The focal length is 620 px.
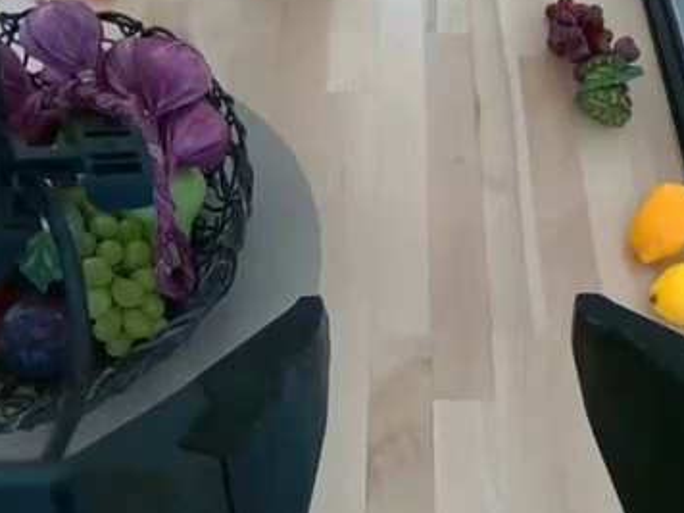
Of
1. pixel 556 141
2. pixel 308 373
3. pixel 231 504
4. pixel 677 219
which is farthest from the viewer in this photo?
pixel 556 141

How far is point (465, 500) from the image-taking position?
0.43m

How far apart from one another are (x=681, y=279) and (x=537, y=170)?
155 millimetres

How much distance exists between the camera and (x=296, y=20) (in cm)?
62.1

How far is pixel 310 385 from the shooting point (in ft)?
0.32

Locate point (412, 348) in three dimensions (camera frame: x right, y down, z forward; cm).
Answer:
(5.5, 7.0, 47.8)

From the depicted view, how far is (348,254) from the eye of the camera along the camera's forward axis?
0.51 metres

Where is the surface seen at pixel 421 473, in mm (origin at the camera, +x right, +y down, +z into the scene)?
(57, 152, 441)

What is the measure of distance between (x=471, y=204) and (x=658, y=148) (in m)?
0.20

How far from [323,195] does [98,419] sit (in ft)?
0.80

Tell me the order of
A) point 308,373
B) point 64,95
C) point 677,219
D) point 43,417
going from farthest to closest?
point 677,219
point 64,95
point 43,417
point 308,373

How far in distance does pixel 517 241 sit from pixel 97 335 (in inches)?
13.05

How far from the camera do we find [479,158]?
1.810 ft

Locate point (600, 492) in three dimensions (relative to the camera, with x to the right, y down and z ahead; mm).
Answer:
(184, 167, 433)

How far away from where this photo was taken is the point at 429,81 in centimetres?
58.9

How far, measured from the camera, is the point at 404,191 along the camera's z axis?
21.12 inches

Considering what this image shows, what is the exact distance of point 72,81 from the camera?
16.65 inches

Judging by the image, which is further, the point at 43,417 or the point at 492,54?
the point at 492,54

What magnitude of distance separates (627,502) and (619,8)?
68.4 cm

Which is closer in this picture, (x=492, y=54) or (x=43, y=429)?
(x=43, y=429)

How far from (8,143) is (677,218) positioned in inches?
18.25

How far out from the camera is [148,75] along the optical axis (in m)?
0.39

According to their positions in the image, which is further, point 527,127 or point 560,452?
point 527,127
